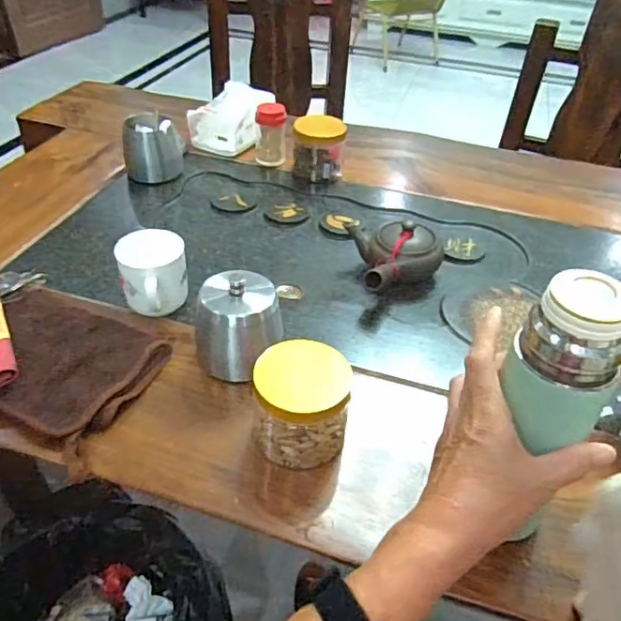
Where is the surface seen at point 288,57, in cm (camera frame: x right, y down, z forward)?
(-6.4, -73.5, 162.4)

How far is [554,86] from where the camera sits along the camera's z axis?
1405 millimetres

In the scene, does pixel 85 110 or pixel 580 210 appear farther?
pixel 85 110

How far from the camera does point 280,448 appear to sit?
0.479 metres

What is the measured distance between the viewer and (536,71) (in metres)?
1.411

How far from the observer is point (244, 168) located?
3.036 ft

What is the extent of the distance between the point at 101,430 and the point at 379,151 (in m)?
0.687

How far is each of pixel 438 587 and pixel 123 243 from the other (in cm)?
45.9

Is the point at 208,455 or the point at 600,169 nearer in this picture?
the point at 208,455

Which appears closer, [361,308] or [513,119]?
[361,308]

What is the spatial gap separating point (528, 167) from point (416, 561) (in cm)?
82.4

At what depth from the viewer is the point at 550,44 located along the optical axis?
1368 mm

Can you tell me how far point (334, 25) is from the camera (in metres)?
1.631

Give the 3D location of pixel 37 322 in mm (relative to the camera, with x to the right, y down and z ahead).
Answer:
(-281, 12, 576)

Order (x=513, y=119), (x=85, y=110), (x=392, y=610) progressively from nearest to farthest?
(x=392, y=610) → (x=85, y=110) → (x=513, y=119)

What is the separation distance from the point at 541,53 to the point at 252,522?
1.378 m

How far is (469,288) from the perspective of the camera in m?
0.709

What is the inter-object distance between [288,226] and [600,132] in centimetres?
102.2

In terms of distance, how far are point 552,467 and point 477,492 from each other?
5.4 cm

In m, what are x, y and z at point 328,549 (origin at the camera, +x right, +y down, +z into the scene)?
(0.014, 0.185, 0.433)

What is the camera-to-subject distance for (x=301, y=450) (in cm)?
47.6

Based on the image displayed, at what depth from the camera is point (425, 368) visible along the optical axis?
0.596 meters

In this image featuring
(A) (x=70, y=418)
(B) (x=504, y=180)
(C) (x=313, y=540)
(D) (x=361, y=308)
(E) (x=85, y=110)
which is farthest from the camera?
(E) (x=85, y=110)
